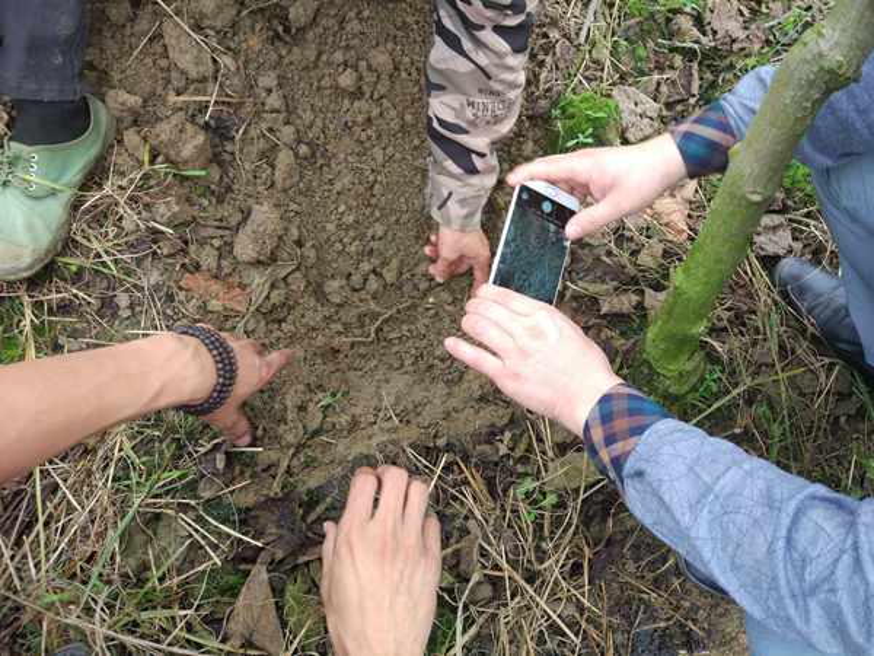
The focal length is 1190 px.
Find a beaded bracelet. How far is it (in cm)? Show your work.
Pixel: (220, 368)
Edge pixels: (207, 327), (214, 410)
Size in pixels = √((214 - 207)² + (410 - 327)²) = 83 px
Physical size ≈ 8.9 cm
Depth = focal length · physical size / size in pixels = 1190 · 8.9 / 83 = 127.6 cm
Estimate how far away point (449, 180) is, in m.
1.329
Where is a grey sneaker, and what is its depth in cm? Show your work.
Pixel: (822, 308)
Edge pixels: (784, 258), (873, 381)
Size in pixels = √((873 - 784)² + (381 - 258)²) = 152 px
Physical size ≈ 18.4 cm
Depth = focal length · physical size / size in pixels = 1190 · 18.4 / 152 = 144.1 cm
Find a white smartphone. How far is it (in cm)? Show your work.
Pixel: (535, 241)
Edge pixels: (523, 293), (546, 182)
Size in pixels = √((546 - 523)² + (293 - 182)²) = 113 px
Physical size ≈ 12.0 cm
Depth = focal length · physical size / size in pixels = 1190 · 12.0 / 113 = 126.4 cm
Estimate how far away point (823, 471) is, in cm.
142.6
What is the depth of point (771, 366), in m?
1.445
